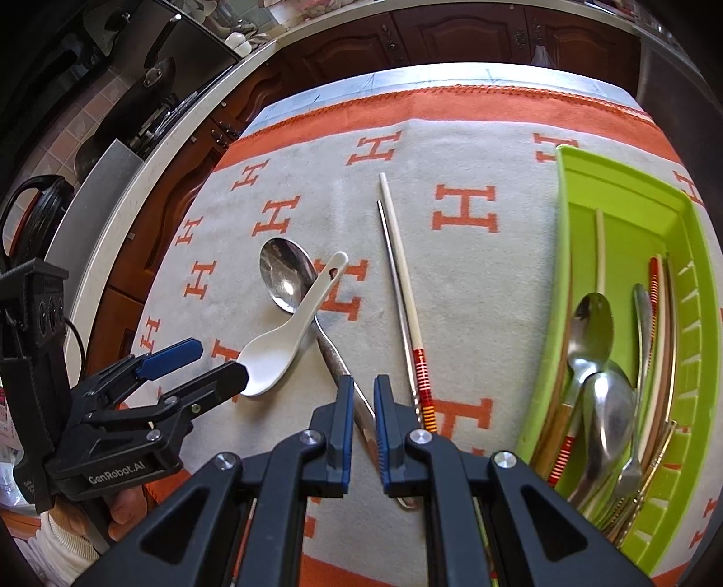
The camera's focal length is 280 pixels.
closer to camera (the spot at (x=491, y=254) vs the spot at (x=321, y=264)) ... The spot at (x=491, y=254)
which farther the spot at (x=493, y=466) vs the spot at (x=554, y=246) ... The spot at (x=554, y=246)
the spot at (x=491, y=293)/the spot at (x=515, y=376) closer to camera ... The spot at (x=515, y=376)
dist the spot at (x=493, y=466) to the spot at (x=554, y=246) ... 14.7 cm
